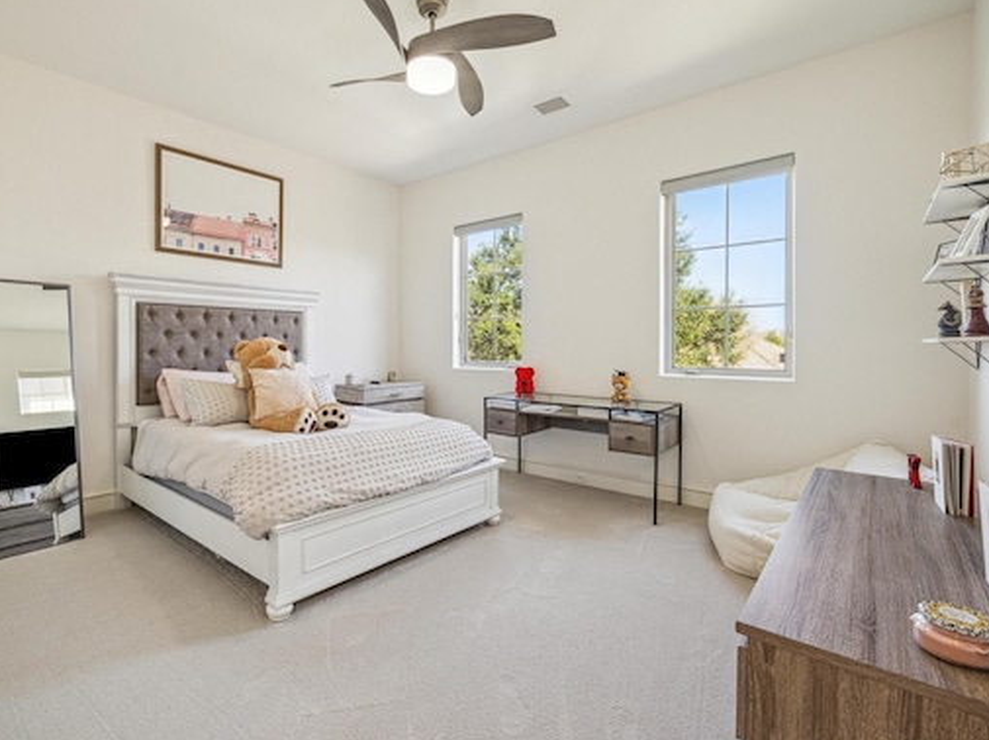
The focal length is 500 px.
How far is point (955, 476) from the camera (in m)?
1.601
